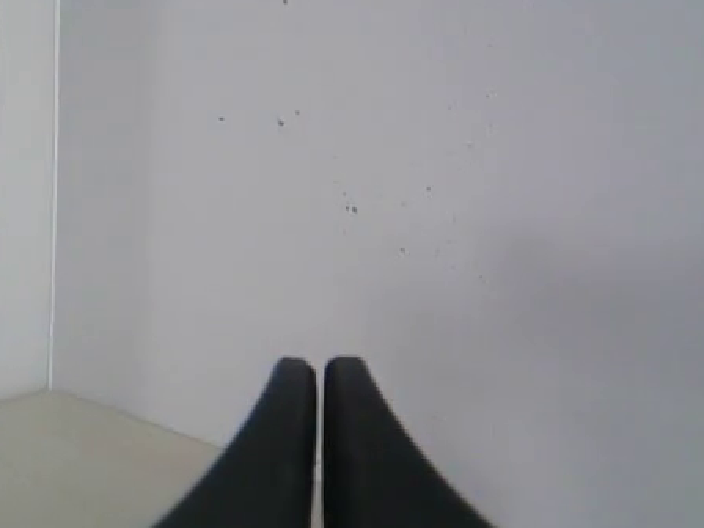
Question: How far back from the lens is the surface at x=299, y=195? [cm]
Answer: 78

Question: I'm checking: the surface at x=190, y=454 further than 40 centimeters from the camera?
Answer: Yes.

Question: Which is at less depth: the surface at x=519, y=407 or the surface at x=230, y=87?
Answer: surface at x=519, y=407

